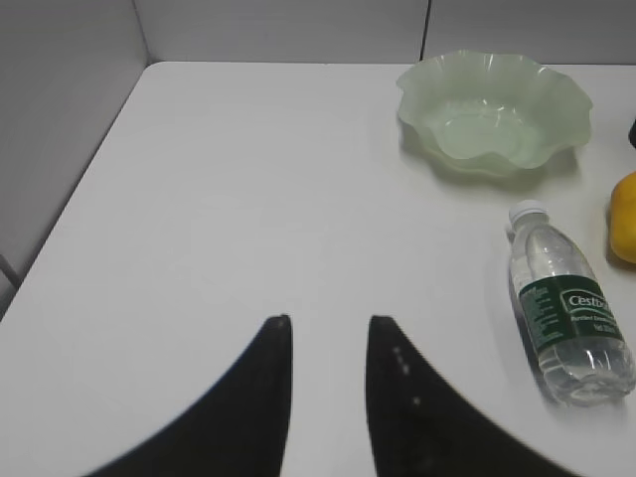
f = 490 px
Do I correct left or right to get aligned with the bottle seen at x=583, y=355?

right

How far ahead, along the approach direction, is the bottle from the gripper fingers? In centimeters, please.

17.8 centimetres

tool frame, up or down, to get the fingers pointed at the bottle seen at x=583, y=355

down

